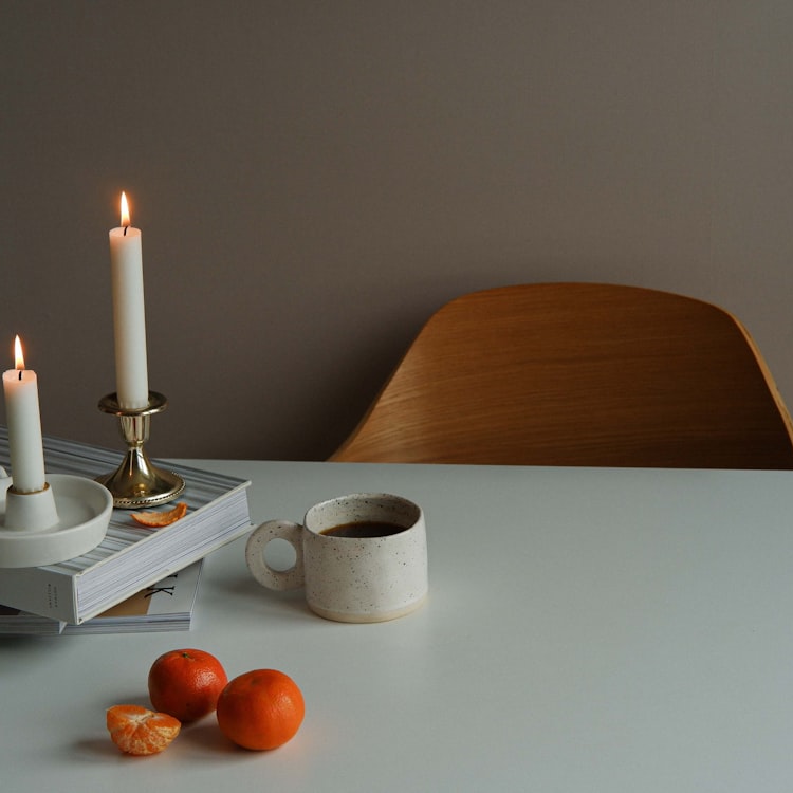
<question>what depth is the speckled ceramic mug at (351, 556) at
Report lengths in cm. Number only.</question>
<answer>119.2</answer>
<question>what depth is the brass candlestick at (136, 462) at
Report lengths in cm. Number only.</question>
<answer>126.8</answer>
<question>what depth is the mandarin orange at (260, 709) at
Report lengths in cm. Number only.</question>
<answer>106.0</answer>
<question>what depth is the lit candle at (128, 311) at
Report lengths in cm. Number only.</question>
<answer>122.8</answer>
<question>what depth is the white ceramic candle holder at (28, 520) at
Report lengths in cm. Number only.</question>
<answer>114.9</answer>
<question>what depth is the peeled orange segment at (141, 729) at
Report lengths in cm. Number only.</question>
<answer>106.4</answer>
